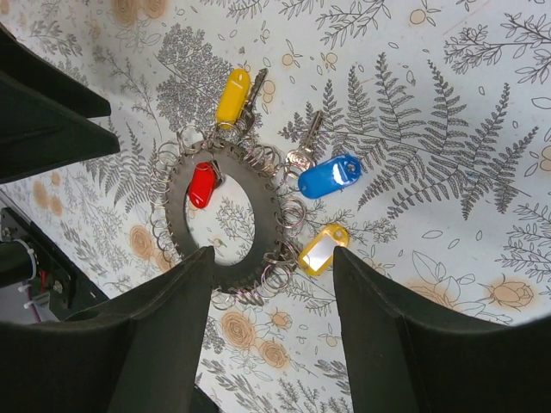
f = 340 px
A tight bounding box around the bare silver key at (x=247, y=118) must grow to also include the blue-tagged key at (x=339, y=172). Which side edge has to be pushed outward, the left or right one?
right

Reading this photo left to right like a line of text, which comes first, the yellow-tagged key at (x=316, y=257) or the red key at (x=203, y=181)?
the red key

In a photo editor, should I drag the red key at (x=203, y=181) left or right to bring it horizontally closer to the blue-tagged key at (x=339, y=172)?
right

